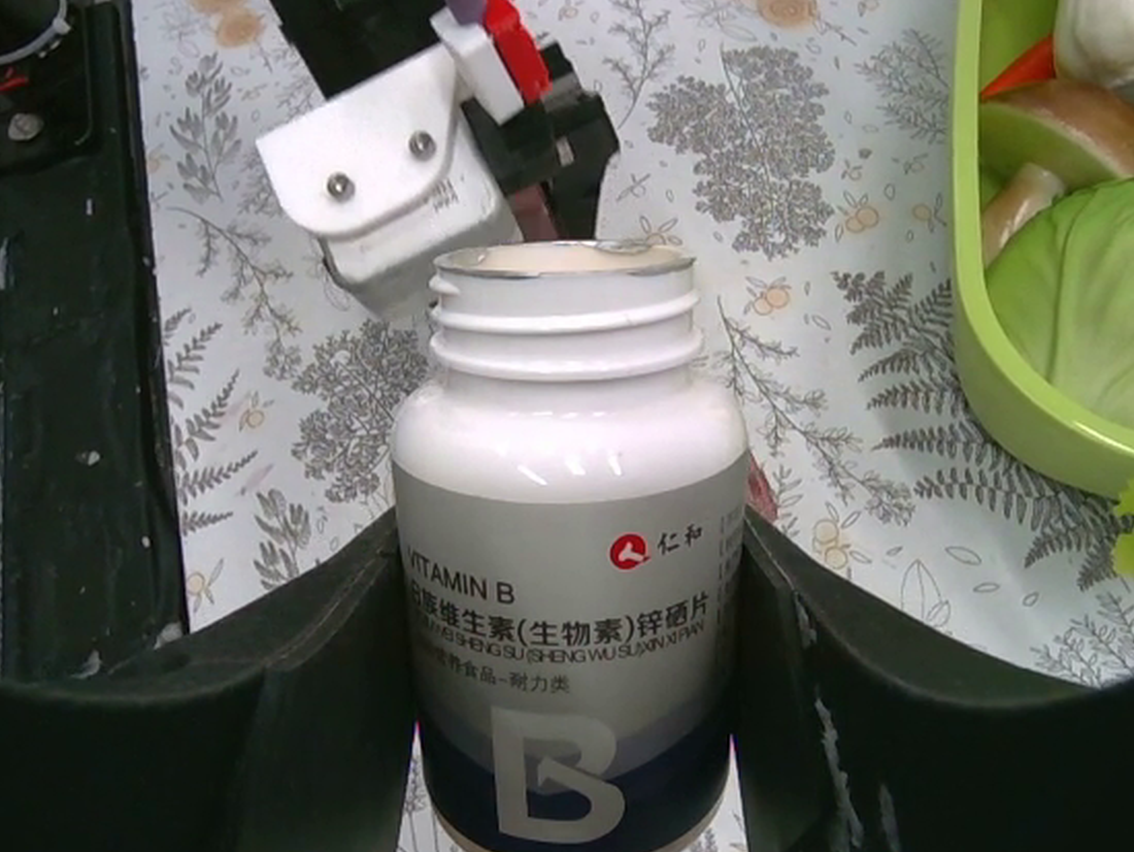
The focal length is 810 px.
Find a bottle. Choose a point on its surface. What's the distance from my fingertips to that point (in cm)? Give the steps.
Where the fingertips would meet: at (578, 517), depth: about 14.9 cm
Bottle: at (570, 461), depth: about 9.4 cm
Ahead = object depth - fingertip depth = 9.4 - 14.9 = -5.5 cm
Right of the fingertips: about 0.0 cm
Down from the fingertips: about -1.4 cm
Total distance = sqrt(ahead^2 + right^2 + down^2) = sqrt((-5.5)^2 + 0.0^2 + (-1.4)^2) = 5.7 cm
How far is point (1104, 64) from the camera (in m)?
0.301
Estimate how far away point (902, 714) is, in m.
0.063
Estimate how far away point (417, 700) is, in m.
0.122
